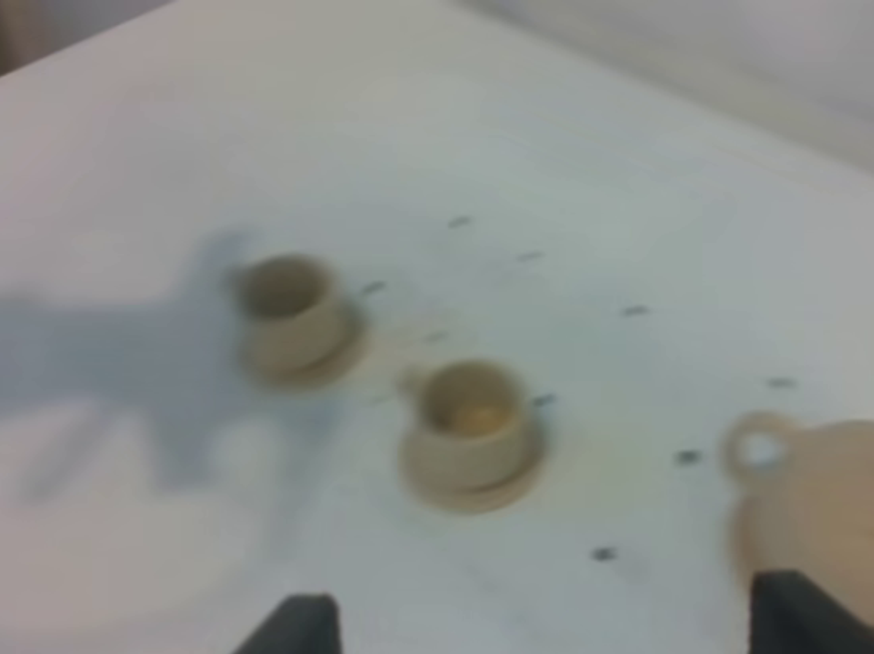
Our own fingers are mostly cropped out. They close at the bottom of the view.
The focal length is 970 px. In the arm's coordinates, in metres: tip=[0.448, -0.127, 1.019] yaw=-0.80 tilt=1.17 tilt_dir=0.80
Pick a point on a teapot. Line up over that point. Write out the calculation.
Teapot: at (873, 508)
Going straight down, the gripper lands: below the picture
Gap right in the picture ≈ 0.135 m
Gap up in the picture ≈ 0.160 m
Picture right, in the arm's axes = (cos(yaw), sin(yaw)) = (cos(-0.80), sin(-0.80)) = (0.697, -0.717)
Picture up, in the arm's axes = (-sin(yaw), cos(yaw)) = (0.717, 0.697)
Move = gap right × picture right + gap up × picture up = 0.135 × (0.697, -0.717) + 0.160 × (0.717, 0.697) = (0.209, 0.015) m
Target = tip + move = (0.448, -0.127) + (0.209, 0.015) = (0.657, -0.112) m
Length of the move = √(0.209² + 0.015²) = 0.210 m
Already lined up (within 0.02 m)? 0.210 ≥ 0.02, so no
